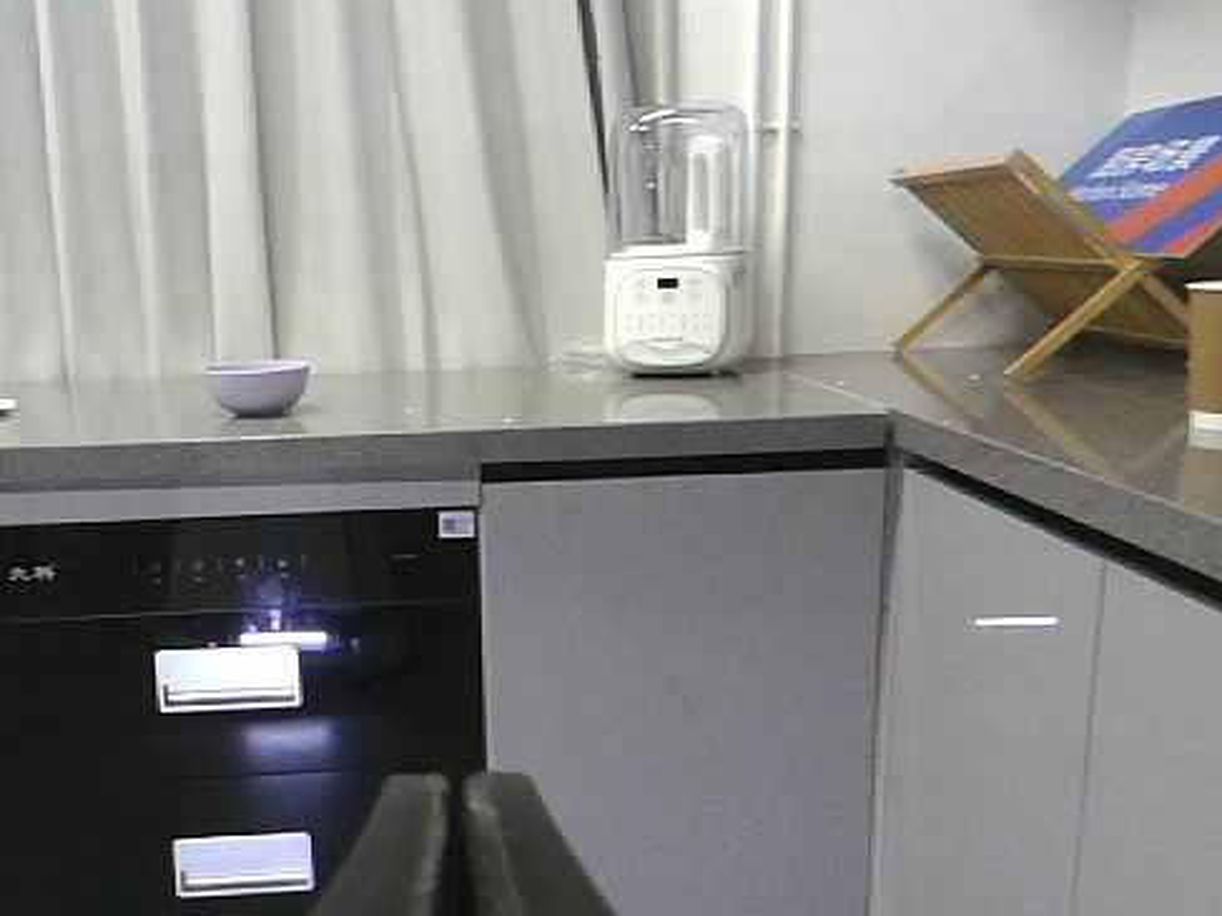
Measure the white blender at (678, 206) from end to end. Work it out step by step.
True size ≈ 37.2 cm
Opposite edges: (678, 104), (678, 372)
Size in the image = 372 − 104 = 268 px
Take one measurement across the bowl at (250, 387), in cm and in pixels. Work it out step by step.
True size ≈ 11.1 cm
Opposite edges: (209, 387), (304, 387)
Size in the image = 304 − 209 = 95 px
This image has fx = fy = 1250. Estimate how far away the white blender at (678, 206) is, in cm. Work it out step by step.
Depth = focal length × true size / size in the image = 1250 × 37.2 / 268 = 173.5 cm
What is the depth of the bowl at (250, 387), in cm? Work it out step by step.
Depth = focal length × true size / size in the image = 1250 × 11.1 / 95 = 146.1 cm
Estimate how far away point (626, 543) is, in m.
1.41
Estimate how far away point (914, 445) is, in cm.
132.0
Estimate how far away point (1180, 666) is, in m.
0.89
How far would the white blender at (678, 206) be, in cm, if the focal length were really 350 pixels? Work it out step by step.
Depth = focal length × true size / size in the image = 350 × 37.2 / 268 = 48.6 cm
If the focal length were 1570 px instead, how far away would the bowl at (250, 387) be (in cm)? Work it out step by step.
Depth = focal length × true size / size in the image = 1570 × 11.1 / 95 = 183.4 cm
